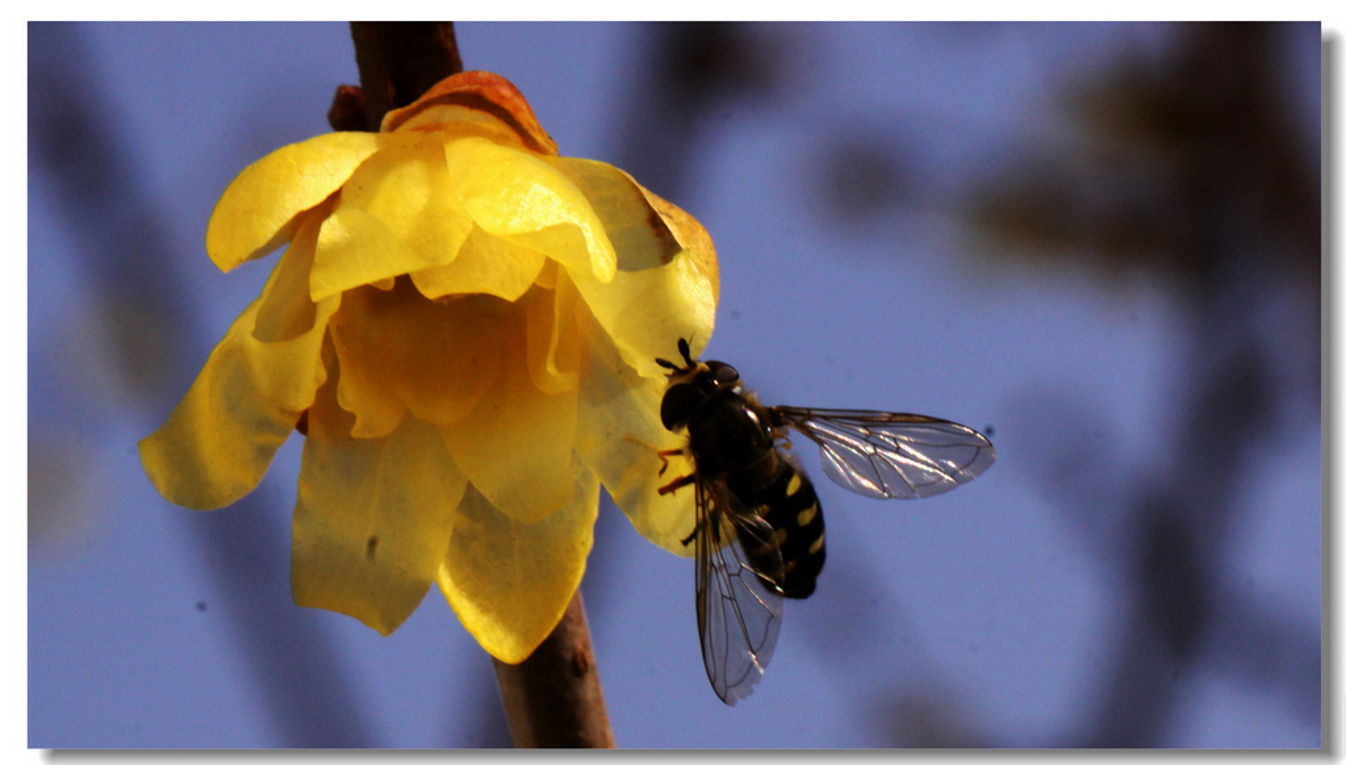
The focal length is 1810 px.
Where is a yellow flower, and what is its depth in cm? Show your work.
Location: (447, 363)
Opposite edges: (358, 617), (531, 112)
Apparent size = √((531 - 358)² + (617 - 112)²) = 534 px
Physical size ≈ 1.9 cm
Distance = focal length × physical size / apparent size = 1810 × 1.9 / 534 = 6.4 cm
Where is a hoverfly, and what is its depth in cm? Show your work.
Location: (782, 498)
Opposite edges: (696, 619), (872, 413)
Apparent size = √((872 - 696)² + (619 - 413)²) = 271 px
Physical size ≈ 1.2 cm
Distance = focal length × physical size / apparent size = 1810 × 1.2 / 271 = 8.0 cm
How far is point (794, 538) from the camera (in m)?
0.08
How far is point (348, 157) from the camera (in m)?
0.06
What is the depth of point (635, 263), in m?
0.06
